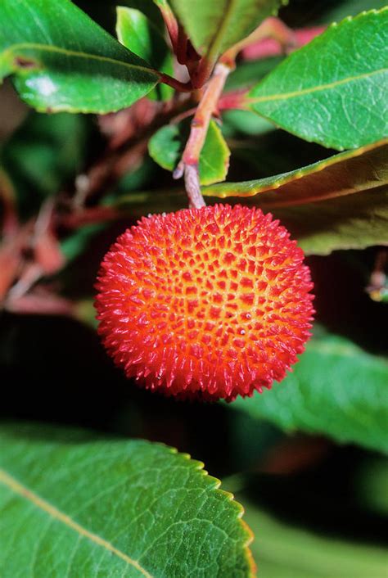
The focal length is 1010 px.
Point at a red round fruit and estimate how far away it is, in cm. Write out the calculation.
Position in the image: (205, 301)
Endpoints: (96, 306), (312, 298)
Size in pixels = √((312 - 96)² + (306 - 298)²) = 216 px
Actual size ≈ 2.2 cm
Distance from the camera = focal length × actual size / size in pixels = 1010 × 2.2 / 216 = 10.3 cm
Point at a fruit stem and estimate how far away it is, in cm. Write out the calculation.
Position in the image: (200, 136)
Endpoints: (189, 205), (220, 62)
Size in pixels = √((220 - 189)² + (205 - 62)²) = 146 px
Actual size ≈ 1.5 cm
Distance from the camera = focal length × actual size / size in pixels = 1010 × 1.5 / 146 = 10.4 cm
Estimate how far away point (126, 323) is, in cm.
10.1
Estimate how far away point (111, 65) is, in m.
0.101
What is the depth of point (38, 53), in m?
0.097
